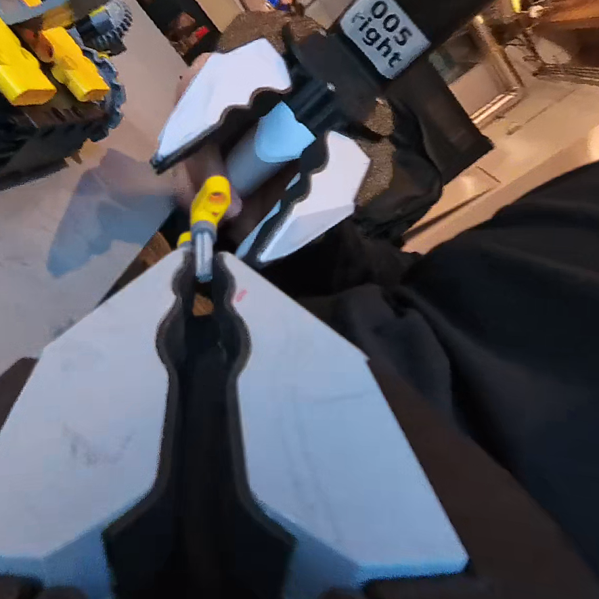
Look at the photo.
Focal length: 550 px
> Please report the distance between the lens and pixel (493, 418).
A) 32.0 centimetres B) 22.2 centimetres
B) 22.2 centimetres
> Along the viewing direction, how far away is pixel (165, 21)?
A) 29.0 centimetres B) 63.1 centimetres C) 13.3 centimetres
B) 63.1 centimetres
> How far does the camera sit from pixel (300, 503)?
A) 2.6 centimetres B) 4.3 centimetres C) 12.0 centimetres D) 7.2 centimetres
D) 7.2 centimetres
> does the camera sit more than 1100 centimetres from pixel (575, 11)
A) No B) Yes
A) No
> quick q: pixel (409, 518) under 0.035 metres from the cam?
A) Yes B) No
B) No
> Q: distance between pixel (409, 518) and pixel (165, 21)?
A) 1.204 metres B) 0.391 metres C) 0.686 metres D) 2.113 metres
C) 0.686 metres
